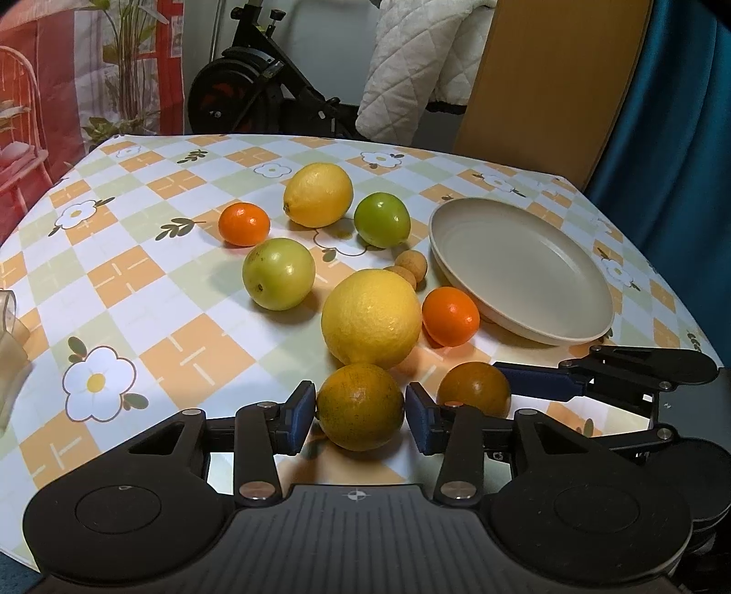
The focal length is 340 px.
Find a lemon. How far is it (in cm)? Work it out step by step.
Pixel: (371, 314)
Endpoints: (322, 312), (420, 323)
Span in the image = √((420 - 322)² + (323 - 312)²) = 99 px
Physical span ≈ 5.4 cm
Depth = focal length × physical span / span in the image = 340 × 5.4 / 99 = 18.5 cm
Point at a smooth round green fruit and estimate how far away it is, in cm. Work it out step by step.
Pixel: (280, 267)
Endpoints: (242, 274), (315, 274)
Span in the image = 315 - 242 = 73 px
Physical span ≈ 4.6 cm
Depth = focal length × physical span / span in the image = 340 × 4.6 / 73 = 21.4 cm
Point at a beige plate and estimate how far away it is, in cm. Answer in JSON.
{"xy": [531, 281], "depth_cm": 29.2}
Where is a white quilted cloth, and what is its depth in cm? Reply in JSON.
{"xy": [430, 44], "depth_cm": 61.1}
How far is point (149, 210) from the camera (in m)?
0.284
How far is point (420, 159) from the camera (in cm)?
46.4
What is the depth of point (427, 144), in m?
1.131
